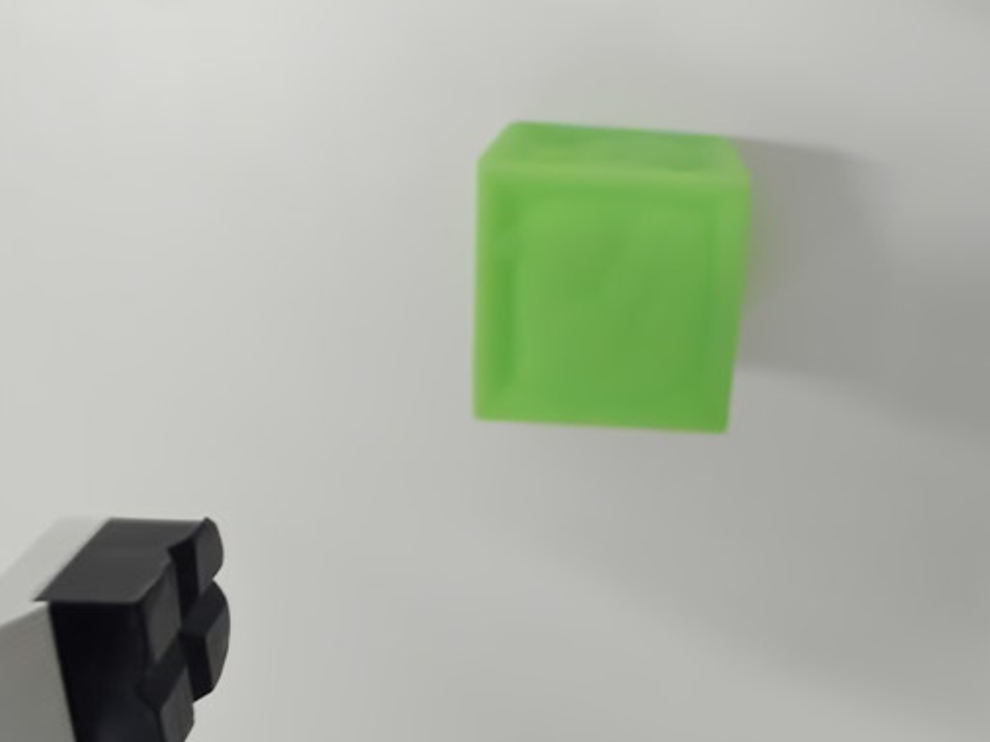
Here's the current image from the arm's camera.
Question: The larger green cube at pixel (x=610, y=229) width?
Answer: Approx. 5 centimetres.

